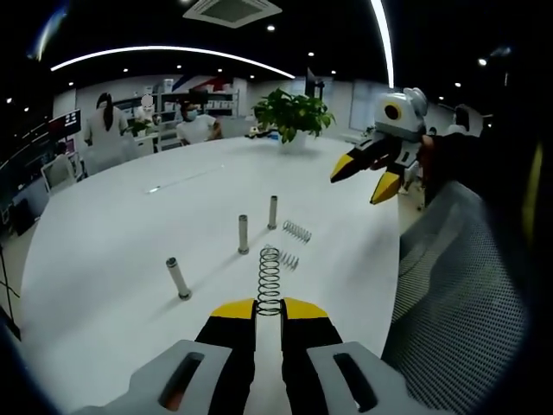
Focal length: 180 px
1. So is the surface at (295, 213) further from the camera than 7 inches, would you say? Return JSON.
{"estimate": true}
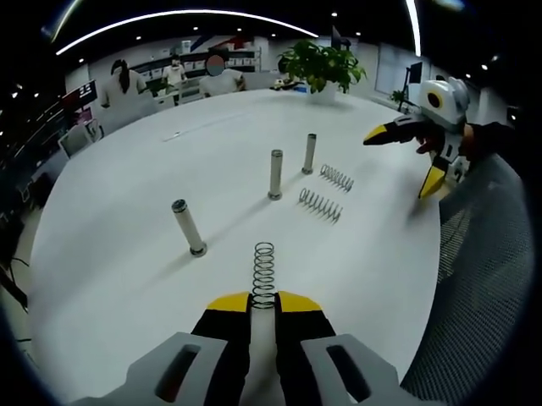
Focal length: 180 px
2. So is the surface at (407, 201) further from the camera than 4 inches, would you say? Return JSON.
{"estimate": true}
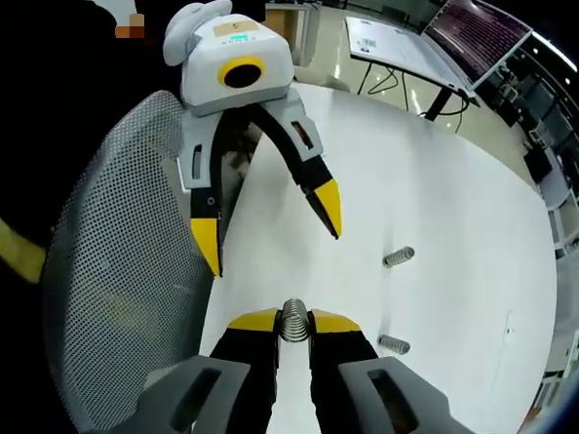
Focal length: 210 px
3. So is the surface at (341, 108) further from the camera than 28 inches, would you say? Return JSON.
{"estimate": false}
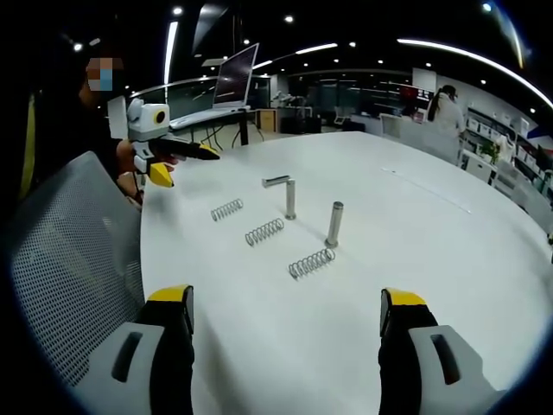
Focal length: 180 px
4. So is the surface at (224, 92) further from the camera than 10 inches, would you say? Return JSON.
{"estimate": true}
